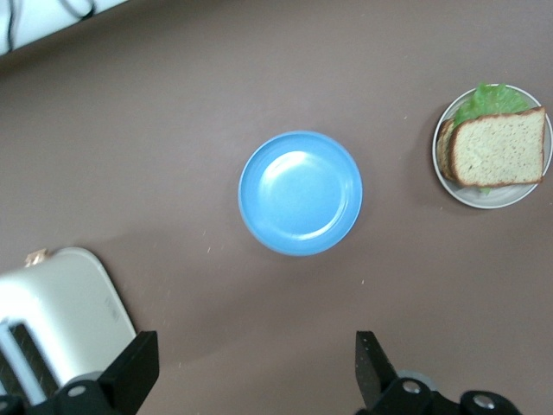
**Give the depth of the spot at pixel (x=168, y=105) relative to the camera. In centimetres, please.**
54 cm

**how far away is the sandwich at (x=497, y=147) from the camera in this shot
In centimetres, please.**
50 cm

**How far into the scene is the spot at pixel (x=230, y=19), counting from the camera? In centimetres, please.**
53 cm

**Along the viewing direction, how far away is the spot at pixel (x=386, y=107)? In centimetres, please.**
55 cm

**Estimate the camera's range to the spot at pixel (x=492, y=190). In centimetres, please.**
56 cm

**Looking at this photo, what's the depth of the spot at pixel (x=59, y=171)? In centimetres, please.**
55 cm

**What's the camera's distance to the spot at pixel (x=228, y=213)? In centimetres, please.**
56 cm

